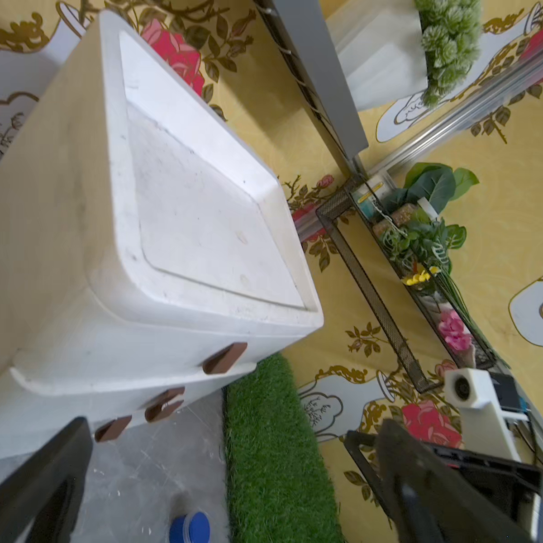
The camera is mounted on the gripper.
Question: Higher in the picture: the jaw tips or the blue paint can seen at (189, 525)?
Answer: The jaw tips

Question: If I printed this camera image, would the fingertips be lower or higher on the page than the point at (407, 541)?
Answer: Higher

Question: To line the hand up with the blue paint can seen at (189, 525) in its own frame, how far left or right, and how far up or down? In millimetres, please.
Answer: Left: 44 mm / down: 301 mm

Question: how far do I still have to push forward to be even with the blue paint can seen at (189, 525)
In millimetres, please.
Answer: 112 mm

